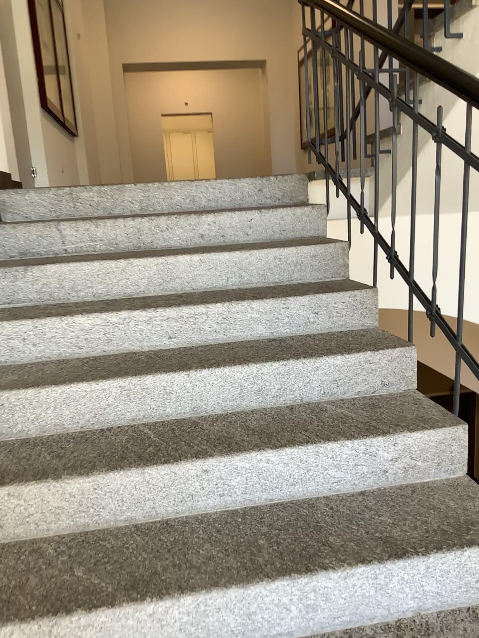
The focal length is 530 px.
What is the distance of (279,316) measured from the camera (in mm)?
2004

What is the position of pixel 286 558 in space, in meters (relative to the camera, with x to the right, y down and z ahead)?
(0.11, 0.56, 1.21)

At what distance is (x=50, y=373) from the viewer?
1.68 metres

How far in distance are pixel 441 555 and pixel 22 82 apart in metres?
3.45

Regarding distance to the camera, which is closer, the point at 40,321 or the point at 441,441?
the point at 441,441

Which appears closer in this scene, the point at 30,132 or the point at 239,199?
the point at 239,199

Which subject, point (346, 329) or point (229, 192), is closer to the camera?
point (346, 329)

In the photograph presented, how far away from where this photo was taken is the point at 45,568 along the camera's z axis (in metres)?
1.24

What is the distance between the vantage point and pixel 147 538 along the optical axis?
4.34 ft

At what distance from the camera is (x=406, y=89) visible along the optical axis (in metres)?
2.03

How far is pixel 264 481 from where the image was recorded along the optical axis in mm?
1438

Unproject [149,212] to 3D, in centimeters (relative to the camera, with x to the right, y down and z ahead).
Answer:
(-43, -49, 260)

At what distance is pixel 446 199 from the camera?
7.56ft

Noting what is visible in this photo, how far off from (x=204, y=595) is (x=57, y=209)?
2010 mm

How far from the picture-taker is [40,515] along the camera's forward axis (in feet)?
4.46

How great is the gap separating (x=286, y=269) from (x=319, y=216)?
421mm

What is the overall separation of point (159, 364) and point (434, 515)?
36.1 inches

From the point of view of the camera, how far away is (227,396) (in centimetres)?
169

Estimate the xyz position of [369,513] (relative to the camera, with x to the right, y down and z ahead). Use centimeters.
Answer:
(34, 52, 137)

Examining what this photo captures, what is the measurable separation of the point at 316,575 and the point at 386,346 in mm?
851

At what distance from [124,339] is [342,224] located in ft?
4.23

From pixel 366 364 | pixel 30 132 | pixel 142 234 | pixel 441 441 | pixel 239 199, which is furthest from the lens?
pixel 30 132

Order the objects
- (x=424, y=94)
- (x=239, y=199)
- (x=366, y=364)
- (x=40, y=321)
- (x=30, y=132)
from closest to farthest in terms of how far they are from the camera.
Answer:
(x=366, y=364) < (x=40, y=321) < (x=424, y=94) < (x=239, y=199) < (x=30, y=132)
